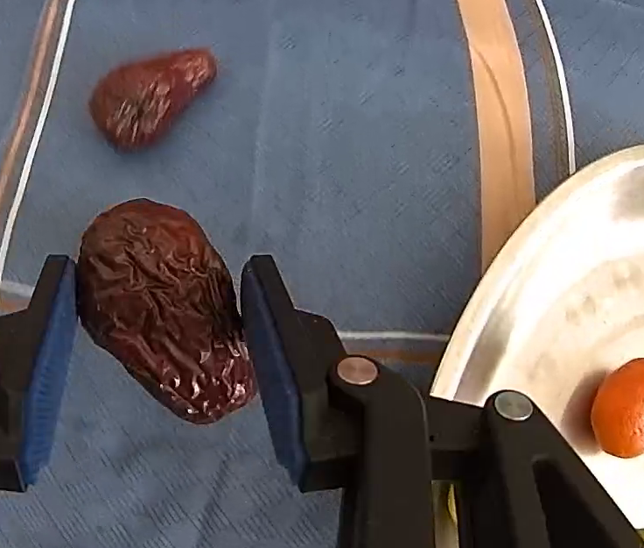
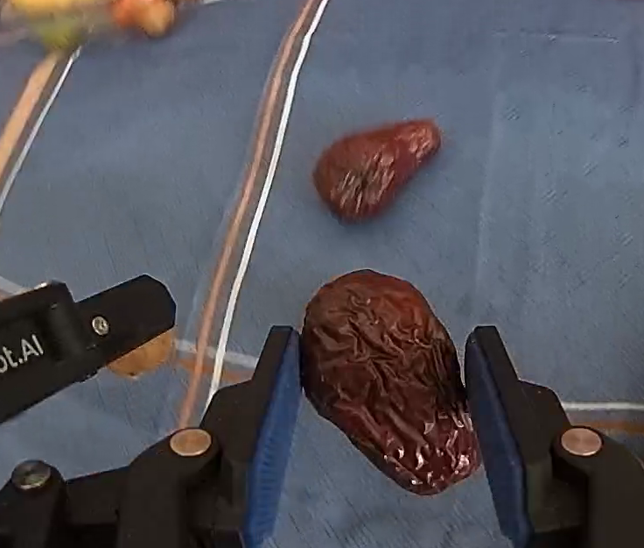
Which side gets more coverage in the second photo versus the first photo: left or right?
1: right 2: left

2

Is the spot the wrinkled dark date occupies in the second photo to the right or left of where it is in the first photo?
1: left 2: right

2

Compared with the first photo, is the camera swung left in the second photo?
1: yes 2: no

1

